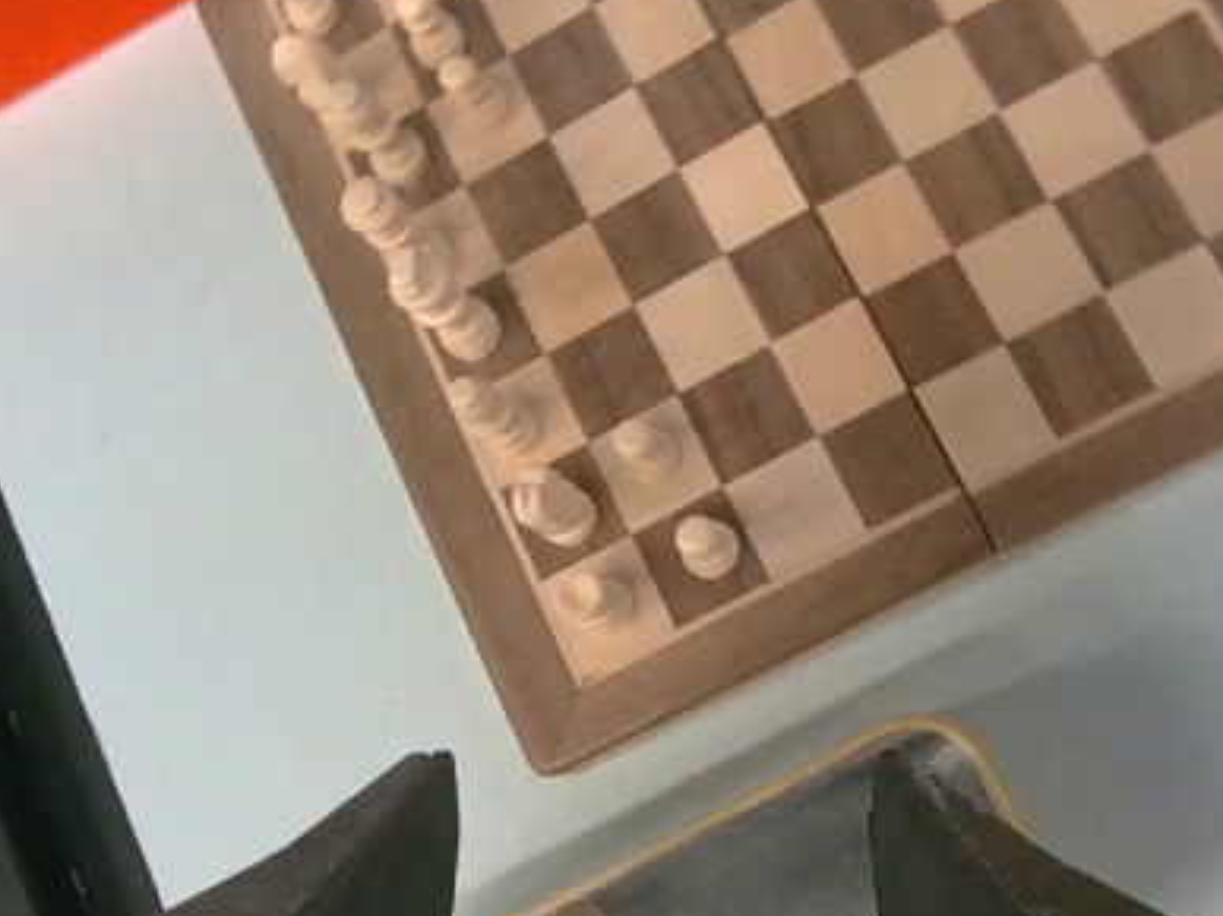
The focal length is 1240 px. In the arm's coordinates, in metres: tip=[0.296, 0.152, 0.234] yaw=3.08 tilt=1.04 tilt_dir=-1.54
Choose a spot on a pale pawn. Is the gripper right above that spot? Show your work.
Pale pawn: at (709, 548)
Where the gripper would land: (794, 806)
Gap right in the picture ≈ -0.018 m
Gap up in the picture ≈ 0.070 m
Picture right, in the arm's axes = (cos(yaw), sin(yaw)) = (cos(3.08), sin(3.08)) = (-0.998, 0.062)
Picture up, in the arm's axes = (-sin(yaw), cos(yaw)) = (-0.062, -0.998)
Move = gap right × picture right + gap up × picture up = -0.018 × (-0.998, 0.062) + 0.070 × (-0.062, -0.998) = (0.014, -0.071) m
New position = tip + move = (0.296, 0.152) + (0.014, -0.071) = (0.310, 0.081) m
Distance to move = √(0.014² + (-0.071)²) = 0.072 m
Lined up (within 0.02 m)? 0.072 ≥ 0.02, so no
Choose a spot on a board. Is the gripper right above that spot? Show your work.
Board: at (962, 200)
Where the gripper would land: (794, 806)
Gap right in the picture ≈ 0.054 m
Gap up in the picture ≈ 0.168 m
Picture right, in the arm's axes = (cos(yaw), sin(yaw)) = (cos(3.08), sin(3.08)) = (-0.998, 0.062)
Picture up, in the arm's axes = (-sin(yaw), cos(yaw)) = (-0.062, -0.998)
Move = gap right × picture right + gap up × picture up = 0.054 × (-0.998, 0.062) + 0.168 × (-0.062, -0.998) = (-0.064, -0.164) m
New position = tip + move = (0.296, 0.152) + (-0.064, -0.164) = (0.232, -0.012) m
Distance to move = √((-0.064)² + (-0.164)²) = 0.176 m
Lined up (within 0.02 m)? 0.176 ≥ 0.02, so no
